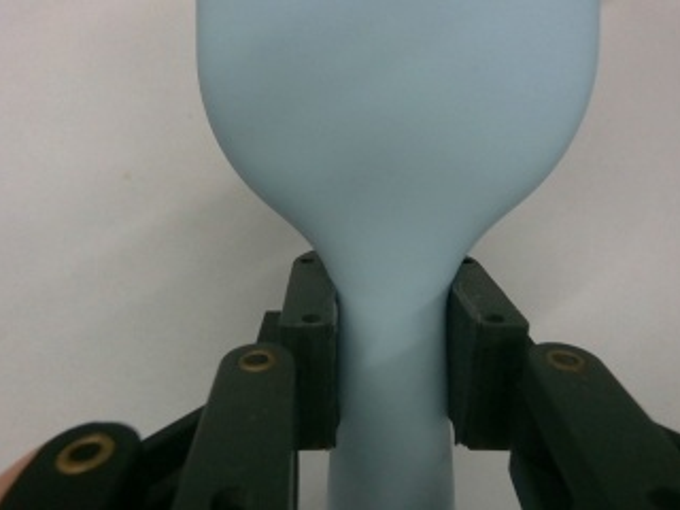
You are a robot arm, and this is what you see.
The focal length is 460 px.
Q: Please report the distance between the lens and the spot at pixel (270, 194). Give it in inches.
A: 3.0 in.
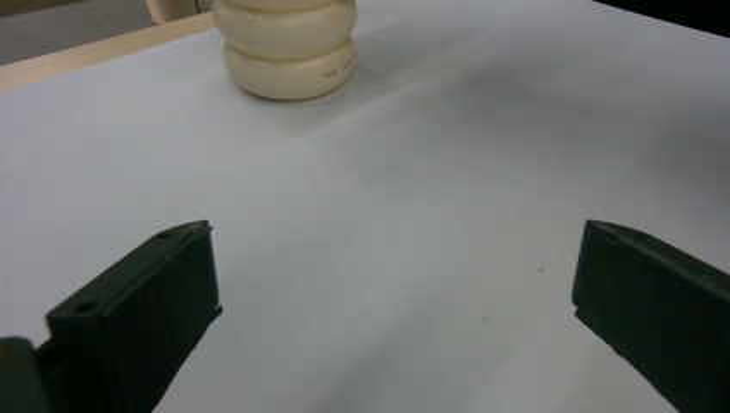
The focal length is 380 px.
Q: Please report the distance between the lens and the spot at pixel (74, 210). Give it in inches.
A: 8.3 in.
